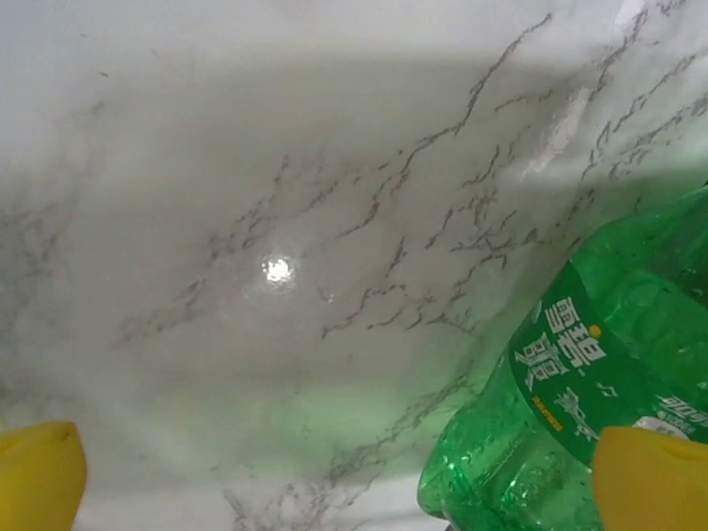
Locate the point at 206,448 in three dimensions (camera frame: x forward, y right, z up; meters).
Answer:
(0.230, -0.063, -0.078)

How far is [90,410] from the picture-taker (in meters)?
0.225

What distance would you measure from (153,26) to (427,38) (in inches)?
2.91

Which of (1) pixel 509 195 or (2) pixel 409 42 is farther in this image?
(1) pixel 509 195

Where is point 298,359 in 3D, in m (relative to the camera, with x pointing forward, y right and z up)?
(0.199, -0.021, -0.035)

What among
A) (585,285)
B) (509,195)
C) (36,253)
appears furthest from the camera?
(36,253)

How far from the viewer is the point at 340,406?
0.209m

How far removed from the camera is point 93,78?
0.150 metres

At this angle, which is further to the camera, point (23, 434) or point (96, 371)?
point (96, 371)

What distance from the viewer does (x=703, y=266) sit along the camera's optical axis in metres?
0.123

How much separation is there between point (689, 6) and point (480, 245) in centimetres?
8.0

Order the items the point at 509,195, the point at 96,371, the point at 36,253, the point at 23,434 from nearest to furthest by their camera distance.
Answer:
the point at 23,434, the point at 509,195, the point at 36,253, the point at 96,371

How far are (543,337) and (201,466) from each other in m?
0.166

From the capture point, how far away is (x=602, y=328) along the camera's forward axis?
128 mm

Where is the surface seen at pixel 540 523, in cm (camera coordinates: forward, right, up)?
(16.4, 5.6, -7.7)

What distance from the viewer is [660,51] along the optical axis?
13.4 cm

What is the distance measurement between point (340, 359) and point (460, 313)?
47 millimetres

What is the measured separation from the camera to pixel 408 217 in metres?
0.164

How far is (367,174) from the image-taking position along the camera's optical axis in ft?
0.519

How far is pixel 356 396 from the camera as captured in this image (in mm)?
206

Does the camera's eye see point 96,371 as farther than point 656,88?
Yes

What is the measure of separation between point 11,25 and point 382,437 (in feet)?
0.614

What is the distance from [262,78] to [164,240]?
6.5cm
